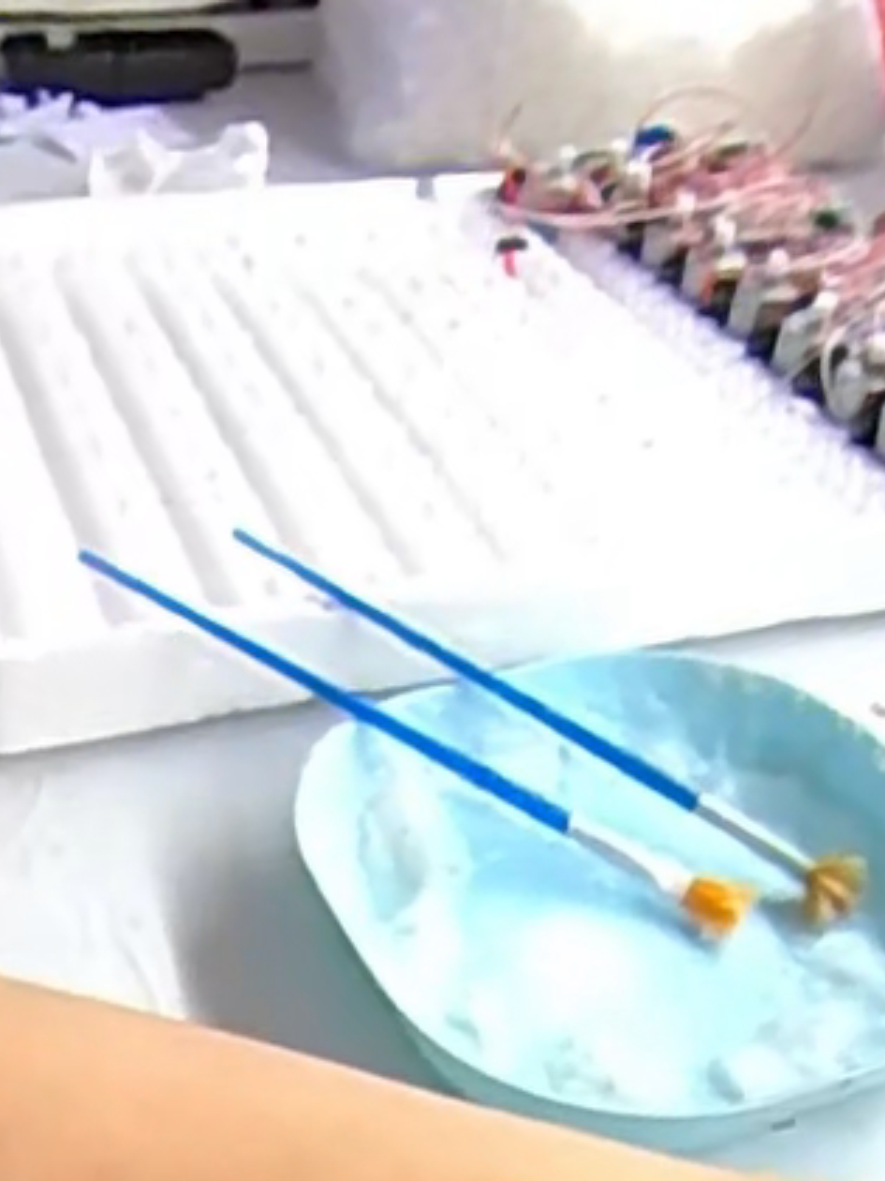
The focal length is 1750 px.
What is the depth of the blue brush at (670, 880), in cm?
38.4
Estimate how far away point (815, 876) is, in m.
0.389
